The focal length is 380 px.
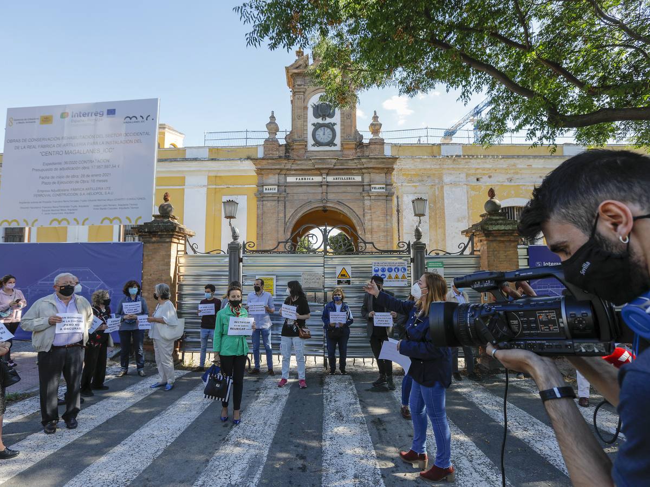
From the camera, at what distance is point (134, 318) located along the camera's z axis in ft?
26.4

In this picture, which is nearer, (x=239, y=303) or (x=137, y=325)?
(x=239, y=303)

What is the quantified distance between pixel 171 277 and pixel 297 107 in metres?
12.8

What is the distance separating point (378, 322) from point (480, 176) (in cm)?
1475

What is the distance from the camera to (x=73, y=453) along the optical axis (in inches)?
166

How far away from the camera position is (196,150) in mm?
20156

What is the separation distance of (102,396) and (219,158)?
15180 millimetres

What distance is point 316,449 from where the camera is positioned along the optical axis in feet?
14.4

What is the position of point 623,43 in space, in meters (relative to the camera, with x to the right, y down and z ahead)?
(5.67, -3.81, 7.42)

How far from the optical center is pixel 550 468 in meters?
3.91

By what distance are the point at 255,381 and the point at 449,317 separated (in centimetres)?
668

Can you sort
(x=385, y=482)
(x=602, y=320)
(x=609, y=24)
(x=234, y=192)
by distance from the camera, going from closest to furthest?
(x=602, y=320) < (x=385, y=482) < (x=609, y=24) < (x=234, y=192)

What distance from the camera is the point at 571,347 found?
53.8 inches

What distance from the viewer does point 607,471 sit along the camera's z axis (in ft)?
3.79

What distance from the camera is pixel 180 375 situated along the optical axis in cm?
818

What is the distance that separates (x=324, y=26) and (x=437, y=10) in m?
2.26

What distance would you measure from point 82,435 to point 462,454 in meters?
4.59

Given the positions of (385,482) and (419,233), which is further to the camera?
(419,233)

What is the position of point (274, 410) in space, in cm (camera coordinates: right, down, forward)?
(-77, 256, 584)

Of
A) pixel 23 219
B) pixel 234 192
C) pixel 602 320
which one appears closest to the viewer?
pixel 602 320

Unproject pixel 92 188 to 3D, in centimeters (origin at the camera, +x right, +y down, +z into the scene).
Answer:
(-637, -152, 1042)

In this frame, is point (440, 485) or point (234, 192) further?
point (234, 192)

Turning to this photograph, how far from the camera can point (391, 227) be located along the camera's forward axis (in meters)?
18.5
